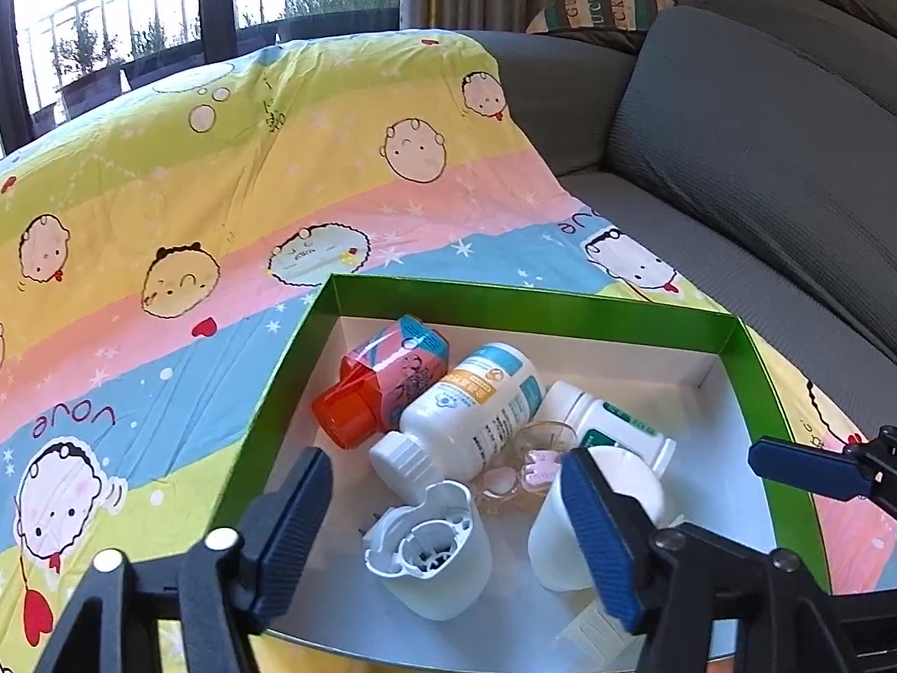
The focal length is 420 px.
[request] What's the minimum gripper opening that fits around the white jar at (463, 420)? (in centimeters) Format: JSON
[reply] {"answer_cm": 4.8}
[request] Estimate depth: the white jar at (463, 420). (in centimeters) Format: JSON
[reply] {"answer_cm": 20.5}
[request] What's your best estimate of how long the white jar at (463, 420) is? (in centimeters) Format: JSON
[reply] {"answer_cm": 10.0}
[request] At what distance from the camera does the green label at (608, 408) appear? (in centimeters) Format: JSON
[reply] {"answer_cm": 22.4}
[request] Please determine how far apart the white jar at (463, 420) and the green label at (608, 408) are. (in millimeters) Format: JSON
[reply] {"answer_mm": 84}
